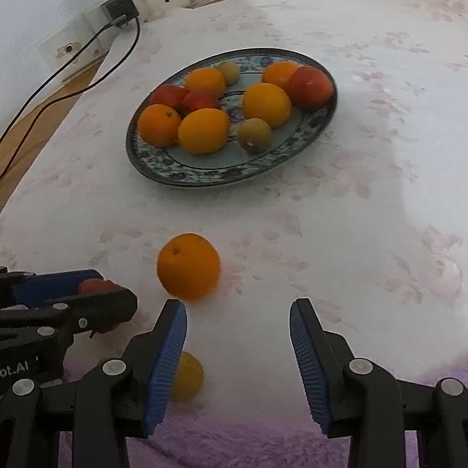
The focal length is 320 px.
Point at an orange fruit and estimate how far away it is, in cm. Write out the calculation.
Location: (189, 260)
Endpoints: (166, 244), (211, 290)
Span in pixels = sqrt((211 - 166)^2 + (290 - 244)^2) = 64 px
Actual span ≈ 3.4 cm
Distance = focal length * actual span / span in pixels = 320 * 3.4 / 64 = 17.0 cm
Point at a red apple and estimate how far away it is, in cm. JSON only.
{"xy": [311, 89], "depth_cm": 20.1}
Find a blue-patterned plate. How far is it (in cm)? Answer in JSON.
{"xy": [172, 165], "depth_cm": 23.0}
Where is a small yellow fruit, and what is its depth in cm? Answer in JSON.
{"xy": [189, 378], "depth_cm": 13.6}
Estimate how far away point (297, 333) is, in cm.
10.5
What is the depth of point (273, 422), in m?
0.131
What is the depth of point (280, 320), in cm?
15.9
